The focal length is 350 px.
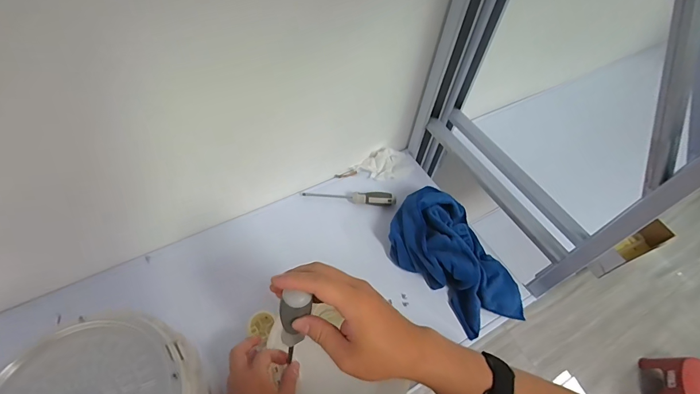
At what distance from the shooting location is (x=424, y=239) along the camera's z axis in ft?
1.982

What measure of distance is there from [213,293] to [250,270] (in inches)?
2.85

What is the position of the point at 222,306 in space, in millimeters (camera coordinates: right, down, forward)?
(-211, 182, 586)

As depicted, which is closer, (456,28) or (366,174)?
(456,28)

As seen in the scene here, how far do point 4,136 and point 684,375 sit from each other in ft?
7.050

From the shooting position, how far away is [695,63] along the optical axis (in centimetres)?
36.9

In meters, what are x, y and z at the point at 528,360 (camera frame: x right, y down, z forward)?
(0.765, 0.701, 1.512)

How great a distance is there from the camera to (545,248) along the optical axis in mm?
591

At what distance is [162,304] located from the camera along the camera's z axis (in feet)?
1.877

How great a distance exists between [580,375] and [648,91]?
5.657ft

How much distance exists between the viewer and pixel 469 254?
588 millimetres

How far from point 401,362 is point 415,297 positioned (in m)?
0.312

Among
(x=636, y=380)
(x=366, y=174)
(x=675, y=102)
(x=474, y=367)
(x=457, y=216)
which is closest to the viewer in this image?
(x=474, y=367)

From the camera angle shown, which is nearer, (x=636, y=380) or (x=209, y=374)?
(x=209, y=374)

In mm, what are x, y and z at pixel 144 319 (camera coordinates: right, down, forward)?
(-222, 133, 381)

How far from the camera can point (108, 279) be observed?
1.970 feet

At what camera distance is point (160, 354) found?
360mm

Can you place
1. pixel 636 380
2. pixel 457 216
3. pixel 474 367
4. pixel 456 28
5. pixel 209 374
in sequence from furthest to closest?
pixel 636 380, pixel 457 216, pixel 456 28, pixel 209 374, pixel 474 367

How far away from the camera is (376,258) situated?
0.648 m

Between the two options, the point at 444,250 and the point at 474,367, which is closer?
the point at 474,367

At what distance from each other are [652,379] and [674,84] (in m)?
1.677

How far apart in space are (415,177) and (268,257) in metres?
0.351

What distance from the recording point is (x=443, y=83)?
2.200ft
